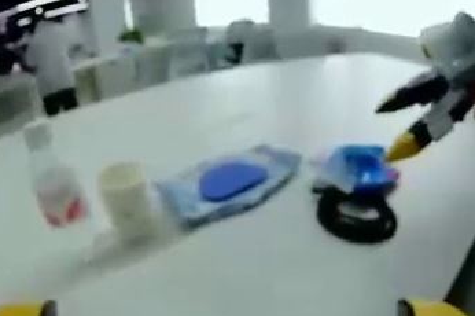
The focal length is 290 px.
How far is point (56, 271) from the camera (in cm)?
31.3
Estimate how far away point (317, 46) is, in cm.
233.8
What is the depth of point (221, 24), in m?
3.857
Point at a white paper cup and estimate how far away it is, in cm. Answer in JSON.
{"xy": [121, 182], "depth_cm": 32.6}
